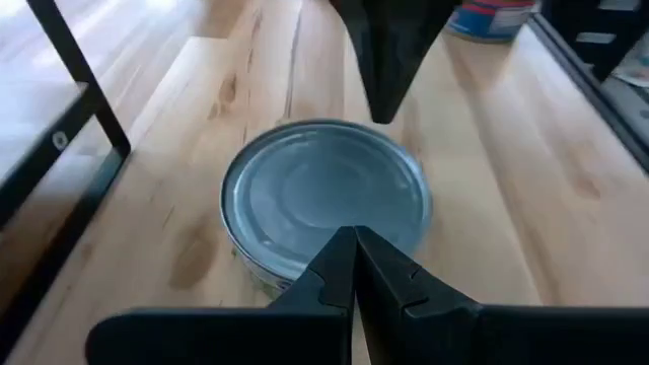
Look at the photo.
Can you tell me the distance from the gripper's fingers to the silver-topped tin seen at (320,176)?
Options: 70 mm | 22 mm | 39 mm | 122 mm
39 mm

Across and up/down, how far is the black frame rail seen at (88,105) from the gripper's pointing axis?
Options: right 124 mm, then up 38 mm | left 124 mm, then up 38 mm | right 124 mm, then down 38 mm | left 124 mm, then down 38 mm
left 124 mm, then up 38 mm

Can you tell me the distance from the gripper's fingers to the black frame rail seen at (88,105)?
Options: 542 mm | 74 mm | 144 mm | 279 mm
144 mm

